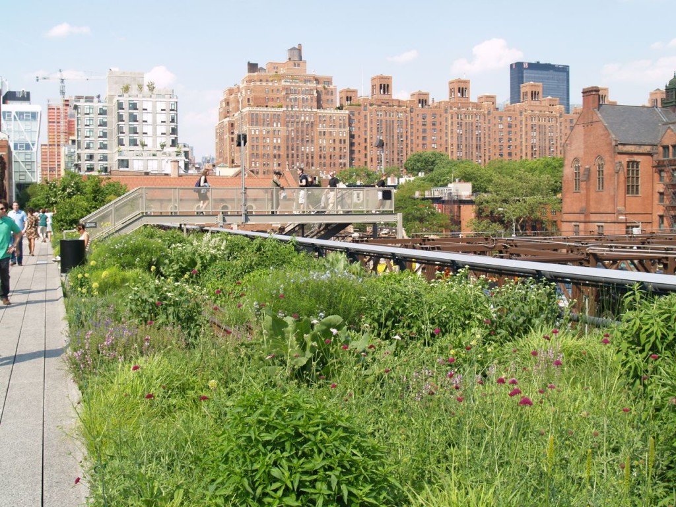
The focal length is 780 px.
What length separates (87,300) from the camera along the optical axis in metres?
10.2

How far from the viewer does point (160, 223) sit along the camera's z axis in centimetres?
2944

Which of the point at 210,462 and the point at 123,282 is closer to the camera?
the point at 210,462

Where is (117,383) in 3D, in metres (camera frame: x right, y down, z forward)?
(-1.67, 0.99, 5.90)

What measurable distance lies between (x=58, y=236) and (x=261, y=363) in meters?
28.4

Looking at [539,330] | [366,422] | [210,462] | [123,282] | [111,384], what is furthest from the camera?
[123,282]

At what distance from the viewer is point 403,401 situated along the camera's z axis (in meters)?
5.01

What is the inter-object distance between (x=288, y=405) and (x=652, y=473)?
1.82 meters

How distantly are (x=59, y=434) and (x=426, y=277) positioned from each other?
6521 millimetres

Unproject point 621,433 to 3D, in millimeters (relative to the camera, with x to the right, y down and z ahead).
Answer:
(1590, 1009, 4363)

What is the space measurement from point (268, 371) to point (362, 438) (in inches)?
77.6

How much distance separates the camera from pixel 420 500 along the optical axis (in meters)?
3.65

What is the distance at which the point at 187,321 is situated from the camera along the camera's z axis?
8.16 meters

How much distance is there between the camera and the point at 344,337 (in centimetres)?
645

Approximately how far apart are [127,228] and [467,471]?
87.3ft

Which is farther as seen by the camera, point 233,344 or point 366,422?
point 233,344

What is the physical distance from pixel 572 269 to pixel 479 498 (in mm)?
4663

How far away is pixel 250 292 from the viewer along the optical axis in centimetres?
950

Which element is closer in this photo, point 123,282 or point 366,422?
point 366,422

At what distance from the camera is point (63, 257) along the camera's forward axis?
58.6 feet

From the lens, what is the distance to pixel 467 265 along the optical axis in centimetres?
1007

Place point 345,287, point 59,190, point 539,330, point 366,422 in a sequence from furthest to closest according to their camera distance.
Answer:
point 59,190
point 345,287
point 539,330
point 366,422

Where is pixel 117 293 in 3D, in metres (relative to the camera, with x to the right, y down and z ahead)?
(-3.14, 0.57, 11.06)
